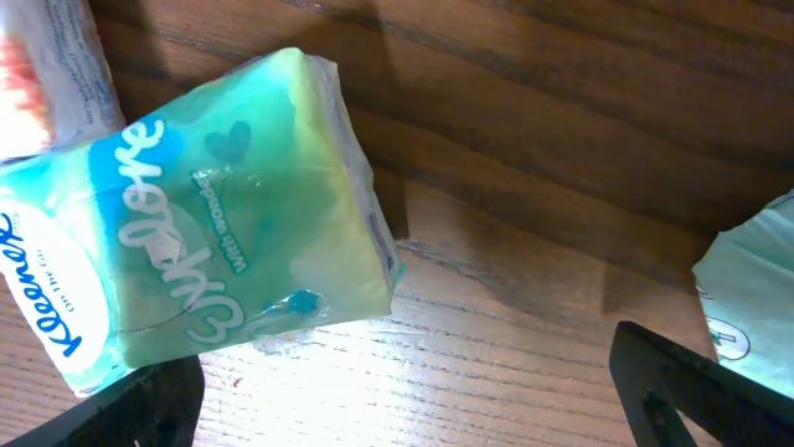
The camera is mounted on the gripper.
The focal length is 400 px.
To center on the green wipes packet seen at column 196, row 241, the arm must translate left.
